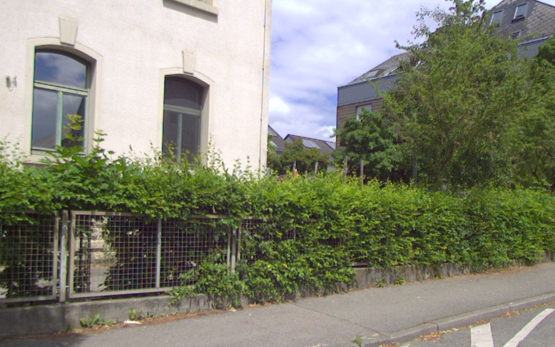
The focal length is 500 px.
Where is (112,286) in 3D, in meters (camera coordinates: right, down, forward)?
(-2.16, 1.42, 6.34)

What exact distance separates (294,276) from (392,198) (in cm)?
279

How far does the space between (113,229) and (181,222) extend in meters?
1.07

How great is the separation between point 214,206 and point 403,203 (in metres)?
4.20

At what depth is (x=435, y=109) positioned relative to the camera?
10.5 meters

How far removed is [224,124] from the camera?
475 inches

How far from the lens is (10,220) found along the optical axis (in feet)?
16.4

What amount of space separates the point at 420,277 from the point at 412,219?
1093mm

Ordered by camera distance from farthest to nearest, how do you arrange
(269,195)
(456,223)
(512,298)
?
(456,223), (512,298), (269,195)

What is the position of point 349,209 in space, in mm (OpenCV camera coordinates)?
(1195, 586, 8384)

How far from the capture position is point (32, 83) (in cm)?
937

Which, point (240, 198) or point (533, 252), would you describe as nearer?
point (240, 198)

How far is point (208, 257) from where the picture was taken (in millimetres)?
6693

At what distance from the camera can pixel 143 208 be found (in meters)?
5.89

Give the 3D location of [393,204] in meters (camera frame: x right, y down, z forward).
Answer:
(2.07, 0.54, 9.11)

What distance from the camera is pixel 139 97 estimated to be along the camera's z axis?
10618 mm

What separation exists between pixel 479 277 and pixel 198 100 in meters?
7.17

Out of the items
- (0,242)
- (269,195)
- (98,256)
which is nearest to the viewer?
(0,242)

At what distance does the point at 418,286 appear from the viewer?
8.60m

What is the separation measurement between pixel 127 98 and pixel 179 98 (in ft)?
4.60

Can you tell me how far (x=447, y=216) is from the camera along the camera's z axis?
10210 millimetres

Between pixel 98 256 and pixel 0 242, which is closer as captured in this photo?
pixel 0 242

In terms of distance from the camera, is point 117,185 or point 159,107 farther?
point 159,107
